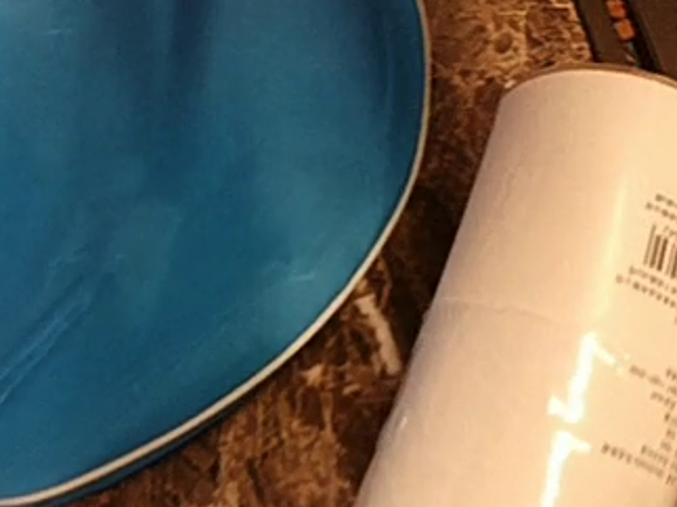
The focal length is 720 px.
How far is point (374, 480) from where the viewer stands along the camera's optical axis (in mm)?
132

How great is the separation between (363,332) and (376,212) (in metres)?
0.033

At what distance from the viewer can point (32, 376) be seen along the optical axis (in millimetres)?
196

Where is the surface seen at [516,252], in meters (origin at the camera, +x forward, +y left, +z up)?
(0.131, -0.033, 0.000)

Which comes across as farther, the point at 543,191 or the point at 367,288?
the point at 367,288

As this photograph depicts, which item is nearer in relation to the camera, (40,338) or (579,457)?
(579,457)

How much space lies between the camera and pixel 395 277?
0.662 feet

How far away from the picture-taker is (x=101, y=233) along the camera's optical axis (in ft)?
0.702

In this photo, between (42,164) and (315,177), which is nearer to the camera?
(315,177)

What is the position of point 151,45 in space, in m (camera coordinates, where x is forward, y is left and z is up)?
(0.235, 0.063, 0.072)

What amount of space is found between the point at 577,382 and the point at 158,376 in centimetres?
11.6

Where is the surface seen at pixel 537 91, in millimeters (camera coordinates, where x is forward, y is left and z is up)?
(145, -42, 34)

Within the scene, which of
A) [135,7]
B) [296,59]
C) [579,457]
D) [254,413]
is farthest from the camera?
[135,7]

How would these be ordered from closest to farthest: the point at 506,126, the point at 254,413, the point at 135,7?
1. the point at 506,126
2. the point at 254,413
3. the point at 135,7

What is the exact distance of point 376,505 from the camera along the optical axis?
0.127 meters

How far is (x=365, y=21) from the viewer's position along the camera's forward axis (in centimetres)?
21.6

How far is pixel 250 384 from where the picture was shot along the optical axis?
0.614 feet

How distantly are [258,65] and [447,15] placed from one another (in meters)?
0.065

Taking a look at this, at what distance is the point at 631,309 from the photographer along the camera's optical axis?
0.121 m

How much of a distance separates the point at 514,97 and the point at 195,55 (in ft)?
0.391

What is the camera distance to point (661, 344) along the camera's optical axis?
120 mm

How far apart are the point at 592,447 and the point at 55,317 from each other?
15.7cm

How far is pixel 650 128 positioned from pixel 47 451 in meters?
0.173
